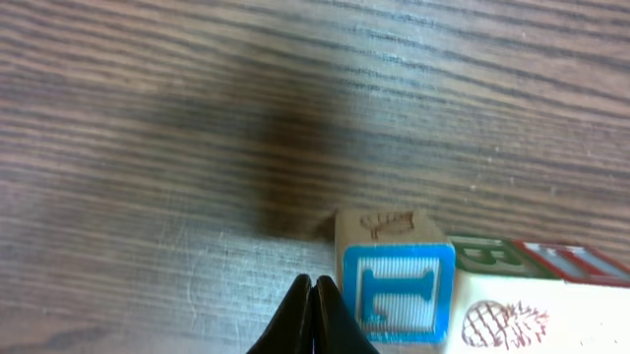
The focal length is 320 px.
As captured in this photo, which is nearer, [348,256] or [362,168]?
[348,256]

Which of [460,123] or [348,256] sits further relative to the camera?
[460,123]

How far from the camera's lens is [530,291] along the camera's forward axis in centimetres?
8.6

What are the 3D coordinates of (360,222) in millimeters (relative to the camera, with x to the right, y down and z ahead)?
(16, 15, 103)

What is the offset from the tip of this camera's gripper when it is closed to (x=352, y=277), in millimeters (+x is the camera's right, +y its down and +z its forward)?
(11, -8, -10)

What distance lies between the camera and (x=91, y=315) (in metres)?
0.122

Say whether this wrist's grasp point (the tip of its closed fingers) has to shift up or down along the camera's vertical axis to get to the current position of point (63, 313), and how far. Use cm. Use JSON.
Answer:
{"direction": "down", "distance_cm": 1.8}

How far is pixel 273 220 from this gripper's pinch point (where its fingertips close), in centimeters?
3.0

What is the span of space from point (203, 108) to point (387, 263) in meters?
0.075

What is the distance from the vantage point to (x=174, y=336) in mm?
124

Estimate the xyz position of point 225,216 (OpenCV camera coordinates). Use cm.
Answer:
(-3.1, 1.5, 11.3)

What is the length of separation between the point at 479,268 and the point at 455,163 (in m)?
0.036

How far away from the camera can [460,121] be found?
106 millimetres

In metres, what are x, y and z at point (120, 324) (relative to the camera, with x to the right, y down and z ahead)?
(-0.074, 0.058, 0.123)

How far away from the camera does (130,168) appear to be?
0.109 m

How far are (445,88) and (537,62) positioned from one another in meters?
0.030

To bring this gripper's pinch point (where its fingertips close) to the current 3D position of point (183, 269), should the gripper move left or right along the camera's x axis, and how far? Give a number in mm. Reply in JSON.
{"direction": "left", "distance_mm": 47}

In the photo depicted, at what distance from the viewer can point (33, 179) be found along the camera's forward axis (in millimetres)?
110

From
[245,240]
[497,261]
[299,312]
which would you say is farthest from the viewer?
[245,240]

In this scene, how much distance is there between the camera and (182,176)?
110 millimetres

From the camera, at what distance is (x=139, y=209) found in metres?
0.112

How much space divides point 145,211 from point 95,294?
4.0 cm

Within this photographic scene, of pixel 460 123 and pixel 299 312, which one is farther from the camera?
pixel 460 123

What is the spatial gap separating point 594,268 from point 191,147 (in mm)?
134

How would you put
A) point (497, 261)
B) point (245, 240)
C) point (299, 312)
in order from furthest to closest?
point (245, 240), point (497, 261), point (299, 312)

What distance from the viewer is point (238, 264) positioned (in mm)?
117

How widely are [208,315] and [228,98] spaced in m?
0.081
